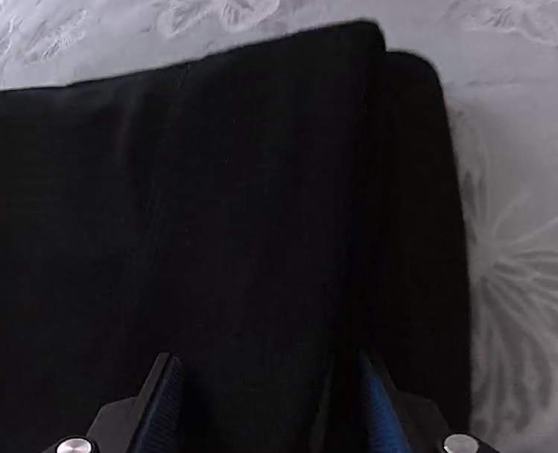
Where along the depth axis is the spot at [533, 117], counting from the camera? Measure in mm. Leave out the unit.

170

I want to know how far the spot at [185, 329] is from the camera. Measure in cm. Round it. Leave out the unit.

14

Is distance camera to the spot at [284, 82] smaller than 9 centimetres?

no

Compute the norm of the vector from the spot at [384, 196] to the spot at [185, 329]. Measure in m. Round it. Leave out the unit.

0.08

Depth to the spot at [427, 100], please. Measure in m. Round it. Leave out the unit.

0.16

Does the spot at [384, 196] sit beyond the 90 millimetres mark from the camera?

yes

